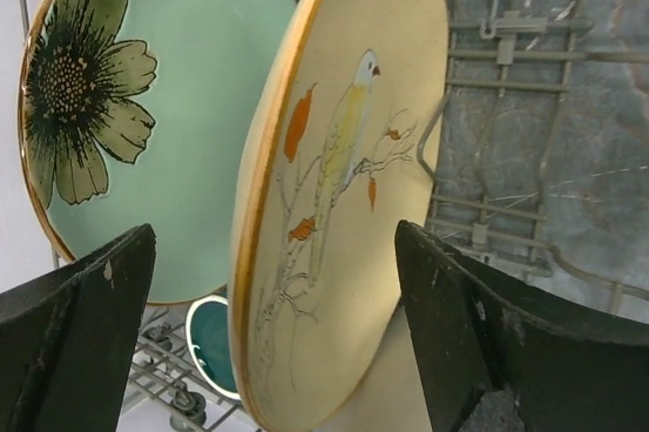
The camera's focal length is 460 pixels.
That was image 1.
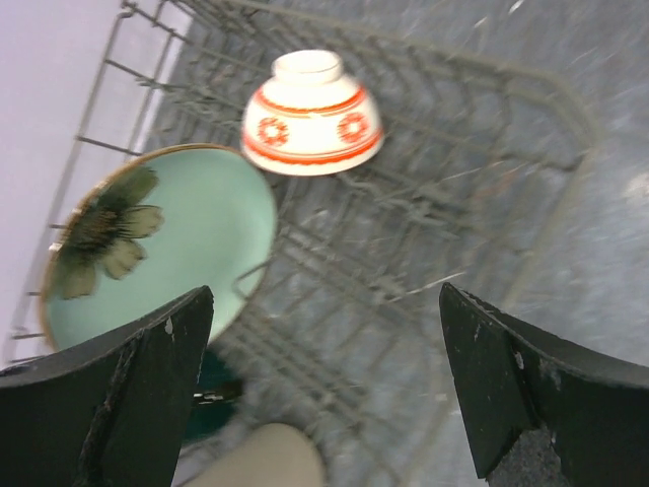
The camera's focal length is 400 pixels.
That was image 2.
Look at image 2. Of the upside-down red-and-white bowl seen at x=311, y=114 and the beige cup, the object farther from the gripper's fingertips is the beige cup.
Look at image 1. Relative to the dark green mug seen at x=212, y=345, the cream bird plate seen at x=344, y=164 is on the right in the image.
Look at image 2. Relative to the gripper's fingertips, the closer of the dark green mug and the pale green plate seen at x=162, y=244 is the pale green plate.
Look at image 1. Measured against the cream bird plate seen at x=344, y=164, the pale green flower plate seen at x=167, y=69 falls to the left in the image.
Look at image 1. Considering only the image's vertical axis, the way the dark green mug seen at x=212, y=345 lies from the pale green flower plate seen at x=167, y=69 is down.
